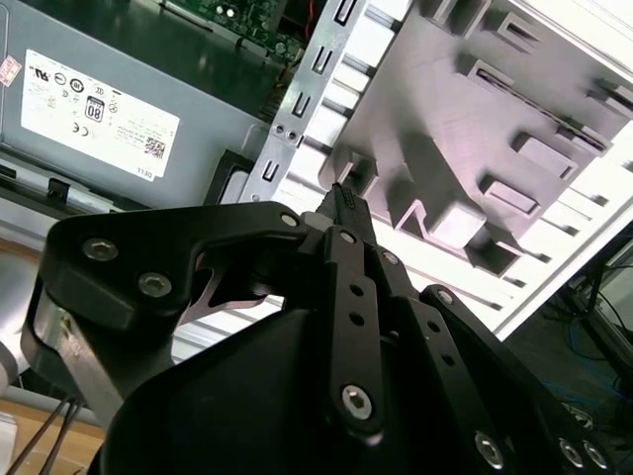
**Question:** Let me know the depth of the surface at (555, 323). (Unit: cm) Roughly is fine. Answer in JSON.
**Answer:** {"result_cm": 151}

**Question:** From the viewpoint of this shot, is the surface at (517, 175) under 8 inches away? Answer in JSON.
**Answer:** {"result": false}

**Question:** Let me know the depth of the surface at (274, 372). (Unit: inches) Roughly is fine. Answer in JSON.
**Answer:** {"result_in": 3}

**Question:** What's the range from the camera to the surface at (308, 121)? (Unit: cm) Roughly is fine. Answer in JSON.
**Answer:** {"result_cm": 19}

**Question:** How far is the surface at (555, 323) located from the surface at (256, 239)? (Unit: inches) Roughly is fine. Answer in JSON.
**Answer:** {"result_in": 68}

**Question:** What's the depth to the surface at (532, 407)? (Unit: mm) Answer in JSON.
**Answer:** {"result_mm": 87}

